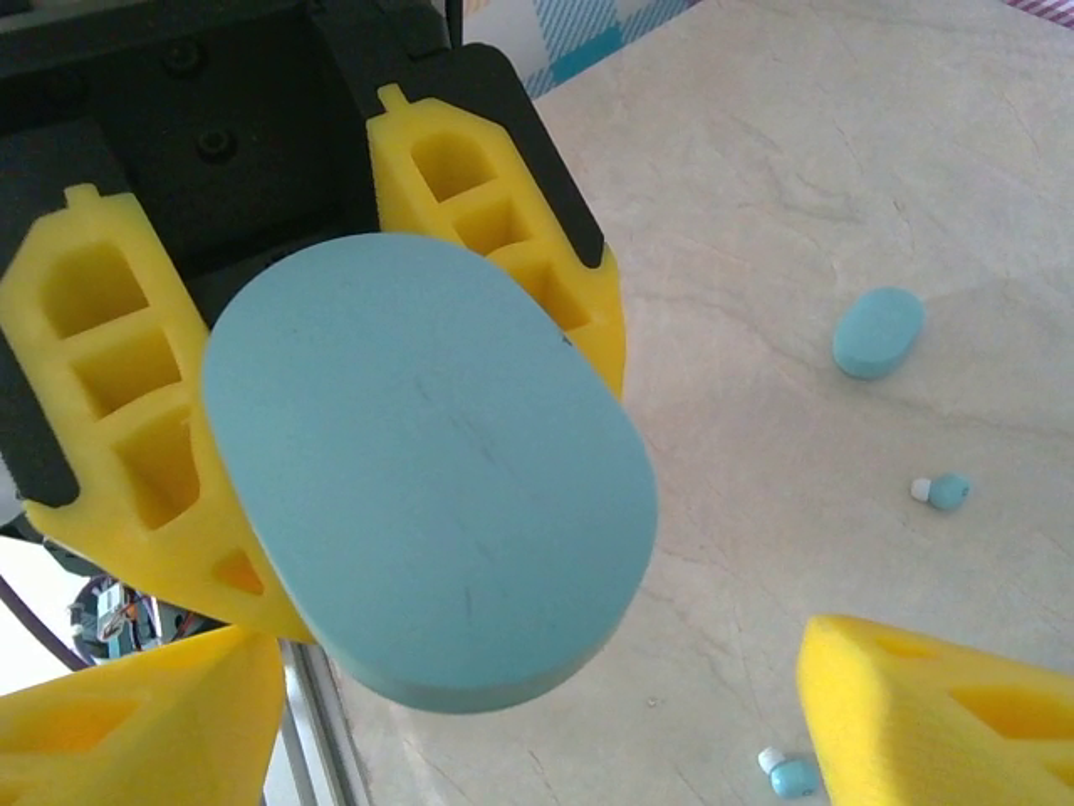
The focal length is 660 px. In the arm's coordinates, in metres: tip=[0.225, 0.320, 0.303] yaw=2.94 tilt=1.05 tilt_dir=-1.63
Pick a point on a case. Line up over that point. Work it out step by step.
Case: pixel (427, 471)
Spot straight below the gripper: (539, 654)
Error right in the picture ≈ -0.003 m
Error up in the picture ≈ 0.010 m
Picture right, in the arm's axes = (cos(yaw), sin(yaw)) = (cos(2.94), sin(2.94)) = (-0.980, 0.200)
Picture up, in the arm's axes = (-sin(yaw), cos(yaw)) = (-0.200, -0.980)
Move = error right · picture right + error up · picture up = -0.003 · (-0.980, 0.200) + 0.010 · (-0.200, -0.980) = (0.001, -0.010) m
Target = tip + move = (0.225, 0.320) + (0.001, -0.010) = (0.226, 0.310) m
Length of the move = √(0.001² + (-0.010)²) = 0.010 m
Lined up already (within 0.02 m)? 0.010 < 0.02, so yes
